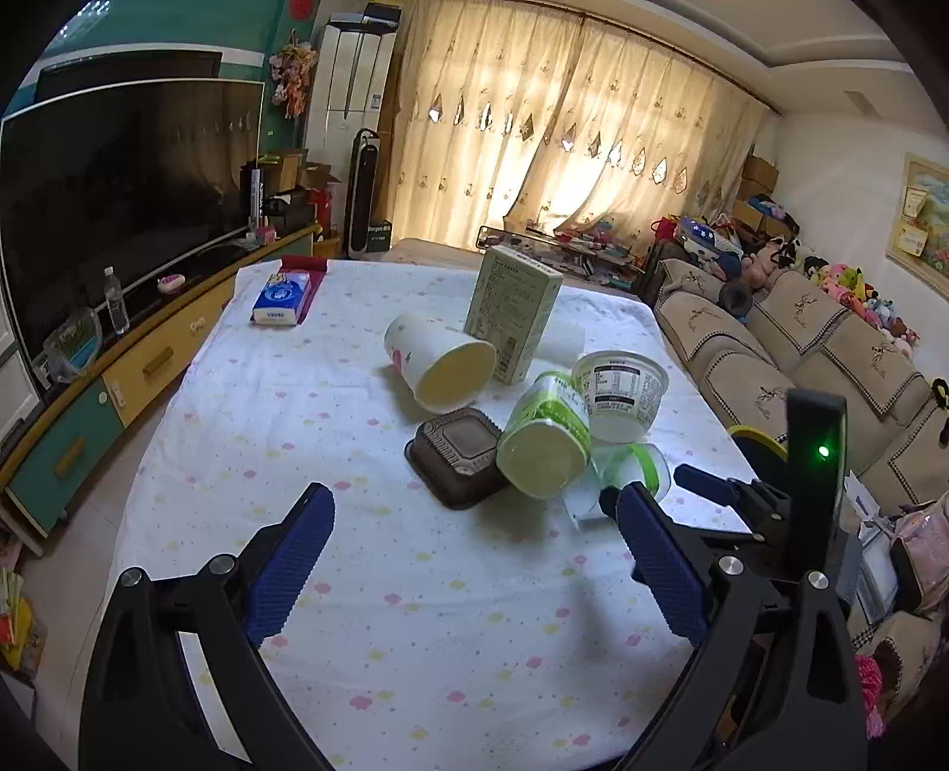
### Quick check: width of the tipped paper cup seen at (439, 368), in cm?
Looks like 9.8 cm.

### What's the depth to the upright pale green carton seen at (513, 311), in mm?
334 mm from the camera.

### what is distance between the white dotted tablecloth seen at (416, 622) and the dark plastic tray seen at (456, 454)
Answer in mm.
Around 116 mm, point to point.

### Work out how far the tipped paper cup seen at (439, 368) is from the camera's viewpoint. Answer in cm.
Its depth is about 28.4 cm.

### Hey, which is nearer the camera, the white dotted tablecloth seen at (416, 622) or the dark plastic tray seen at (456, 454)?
Pretty sure it's the white dotted tablecloth.

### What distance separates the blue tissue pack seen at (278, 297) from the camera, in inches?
Maybe 14.3 in.

